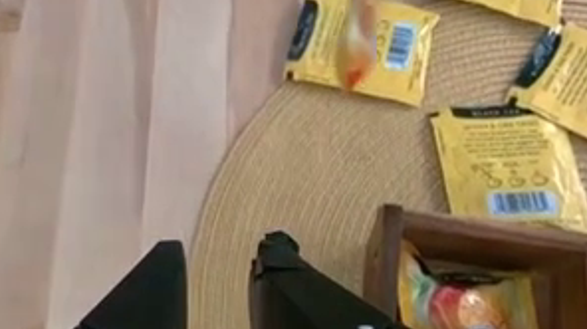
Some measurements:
is the camera less than 200 mm away from the point at (26, 111)
(Y/N)
=> N.
Does the point at (221, 104) appear deeper in the image than the point at (403, 234)? (Y/N)
=> Y.
I want to know how far the point at (371, 161) is from the camera. I need it in mm.
=> 355
How far apart, point to point, are the point at (298, 24) and the mat at (268, 191)? I need it in mm.
=> 103
In three-dimensional space, how far apart are the point at (371, 161) and the point at (26, 111)? I need it in mm.
=> 200
Range to the mat at (268, 191)? I need it in mm.
=> 347
